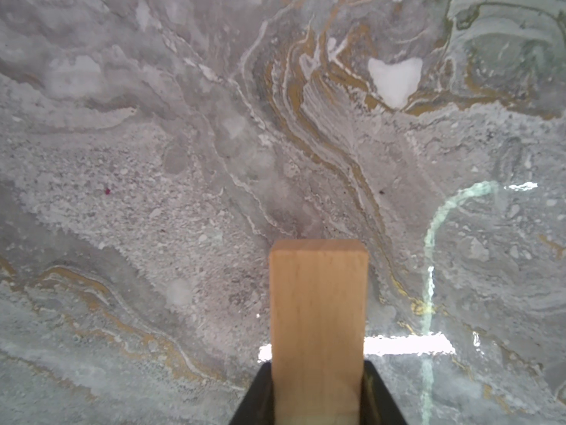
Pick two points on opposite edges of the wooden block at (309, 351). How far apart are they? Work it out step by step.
Real size ~ 2.8 cm
Endpoints: (272, 351), (362, 351)
Apparent size = 362 - 272 = 90 px
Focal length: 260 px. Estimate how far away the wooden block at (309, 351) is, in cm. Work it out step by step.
Depth = focal length * real size / apparent size = 260 * 2.8 / 90 = 8.1 cm
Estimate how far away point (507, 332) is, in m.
0.118
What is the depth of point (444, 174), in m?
0.108
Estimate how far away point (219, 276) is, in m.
0.116
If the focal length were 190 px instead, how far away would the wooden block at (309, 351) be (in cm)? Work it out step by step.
Depth = focal length * real size / apparent size = 190 * 2.8 / 90 = 5.9 cm
